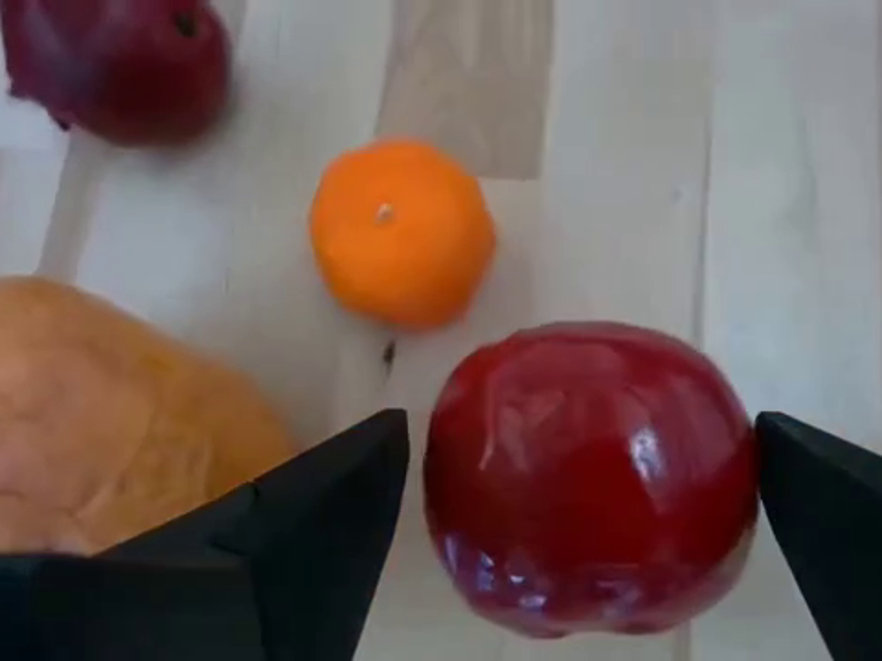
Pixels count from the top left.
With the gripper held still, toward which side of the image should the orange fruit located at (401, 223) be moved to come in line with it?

Right.

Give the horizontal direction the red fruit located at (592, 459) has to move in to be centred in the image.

Left.

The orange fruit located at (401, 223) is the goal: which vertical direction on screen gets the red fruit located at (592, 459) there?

Up.

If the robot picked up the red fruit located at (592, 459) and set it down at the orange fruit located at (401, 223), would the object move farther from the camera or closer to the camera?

Farther.

